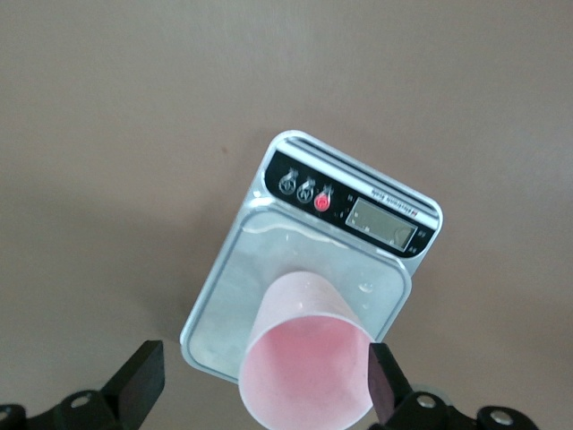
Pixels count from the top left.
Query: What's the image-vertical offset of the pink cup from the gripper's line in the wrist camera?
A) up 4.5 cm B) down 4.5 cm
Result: B) down 4.5 cm
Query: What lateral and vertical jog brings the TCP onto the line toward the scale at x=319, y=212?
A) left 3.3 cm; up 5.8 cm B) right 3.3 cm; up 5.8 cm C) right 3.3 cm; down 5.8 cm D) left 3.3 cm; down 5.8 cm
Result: B) right 3.3 cm; up 5.8 cm
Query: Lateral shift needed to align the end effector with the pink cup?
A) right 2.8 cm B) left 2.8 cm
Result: A) right 2.8 cm
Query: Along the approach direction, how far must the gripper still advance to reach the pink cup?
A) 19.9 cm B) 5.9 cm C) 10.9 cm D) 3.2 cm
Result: D) 3.2 cm
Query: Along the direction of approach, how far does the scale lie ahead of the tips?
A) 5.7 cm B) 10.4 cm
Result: B) 10.4 cm
